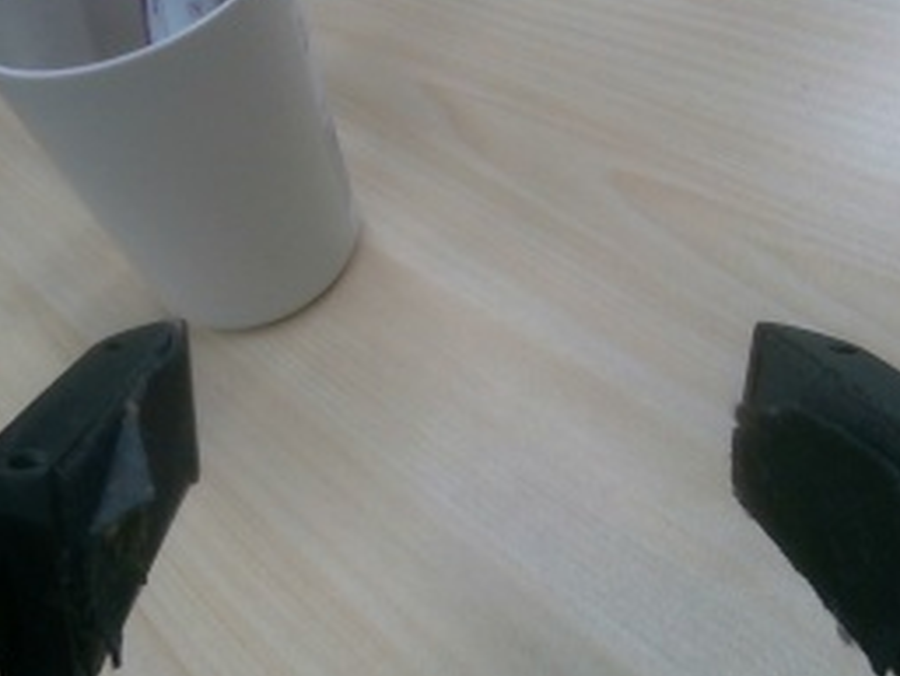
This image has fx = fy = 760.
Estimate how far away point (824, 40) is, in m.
0.255
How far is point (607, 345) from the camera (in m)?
0.203
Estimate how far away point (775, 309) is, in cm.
19.8
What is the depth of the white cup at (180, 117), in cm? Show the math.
Physical span ~ 6.5 cm
Edge pixels: (51, 154), (317, 80)
Apparent span = sqrt((317 - 51)**2 + (154 - 80)**2) = 276 px
Depth = focal length * physical span / apparent span = 760 * 6.5 / 276 = 17.9 cm
